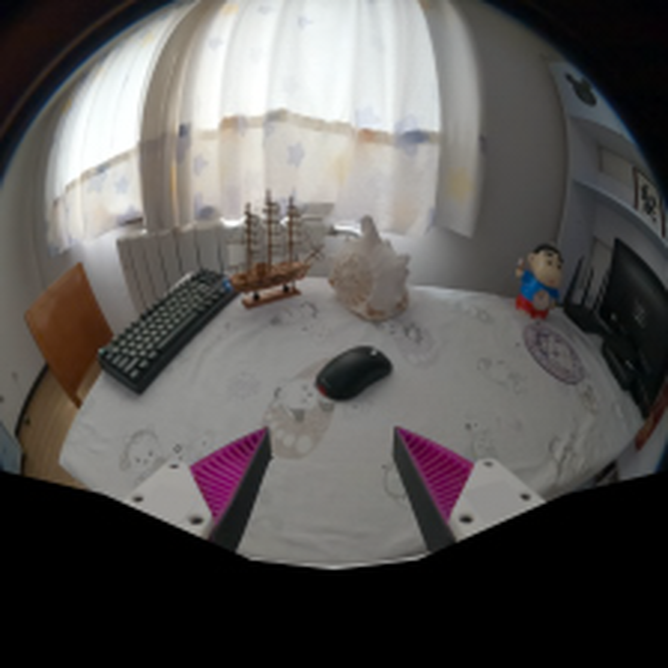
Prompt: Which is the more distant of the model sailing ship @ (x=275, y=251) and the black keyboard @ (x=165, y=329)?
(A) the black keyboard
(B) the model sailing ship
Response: (B) the model sailing ship

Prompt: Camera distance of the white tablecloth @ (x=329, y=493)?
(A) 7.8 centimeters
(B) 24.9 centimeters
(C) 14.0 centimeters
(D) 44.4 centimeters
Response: (B) 24.9 centimeters

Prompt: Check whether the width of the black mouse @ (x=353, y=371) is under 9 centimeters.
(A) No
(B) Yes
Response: (B) Yes

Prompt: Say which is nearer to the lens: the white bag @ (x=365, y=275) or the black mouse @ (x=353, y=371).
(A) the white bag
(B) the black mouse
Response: (B) the black mouse

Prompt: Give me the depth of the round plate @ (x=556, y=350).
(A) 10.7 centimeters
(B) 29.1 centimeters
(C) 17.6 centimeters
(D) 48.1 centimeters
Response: (D) 48.1 centimeters

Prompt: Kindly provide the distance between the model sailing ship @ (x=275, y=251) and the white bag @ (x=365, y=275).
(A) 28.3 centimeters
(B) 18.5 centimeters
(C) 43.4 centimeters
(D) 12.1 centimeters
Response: (B) 18.5 centimeters

